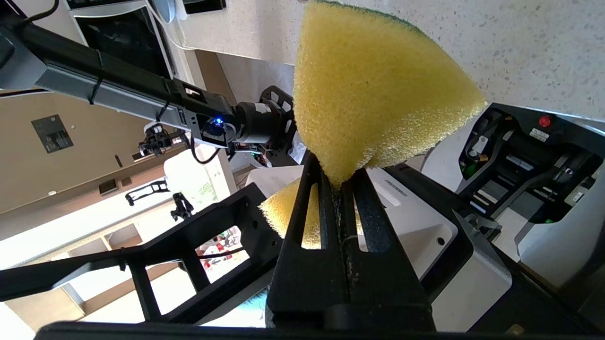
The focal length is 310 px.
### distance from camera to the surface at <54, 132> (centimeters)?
268.2

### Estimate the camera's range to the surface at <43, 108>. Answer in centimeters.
259.6

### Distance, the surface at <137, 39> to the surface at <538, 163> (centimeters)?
151.0

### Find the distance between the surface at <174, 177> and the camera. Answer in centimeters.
171.3

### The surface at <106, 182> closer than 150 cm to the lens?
No.

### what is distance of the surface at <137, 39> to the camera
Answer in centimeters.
125.3

